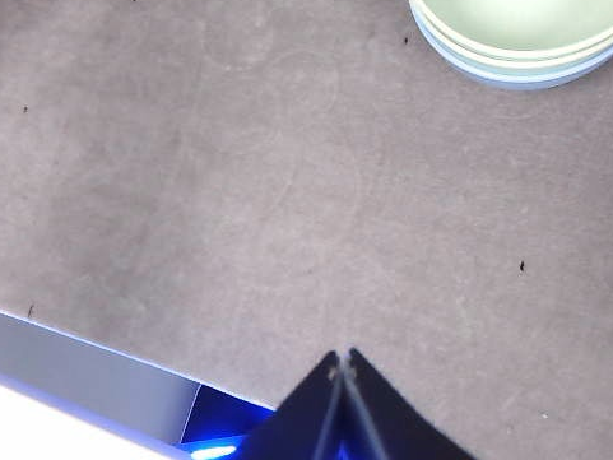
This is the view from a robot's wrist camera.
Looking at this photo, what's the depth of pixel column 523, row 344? 32.8 centimetres
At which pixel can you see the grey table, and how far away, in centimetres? column 246, row 180, 40.2 centimetres
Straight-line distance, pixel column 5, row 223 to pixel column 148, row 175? 12.7 centimetres
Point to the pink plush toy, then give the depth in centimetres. no pink plush toy in view
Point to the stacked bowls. column 538, row 15
